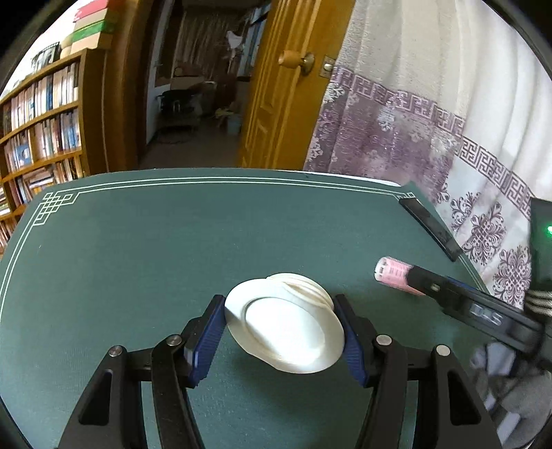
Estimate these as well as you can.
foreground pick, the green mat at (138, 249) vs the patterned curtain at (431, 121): the green mat
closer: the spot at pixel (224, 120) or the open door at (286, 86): the open door at (286, 86)
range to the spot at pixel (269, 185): 11.2 inches
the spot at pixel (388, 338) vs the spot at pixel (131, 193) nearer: the spot at pixel (388, 338)
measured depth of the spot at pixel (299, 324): 3.6 inches
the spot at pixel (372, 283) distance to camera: 8.2 inches
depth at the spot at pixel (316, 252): 8.6 inches
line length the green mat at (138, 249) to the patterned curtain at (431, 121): 21.6 inches
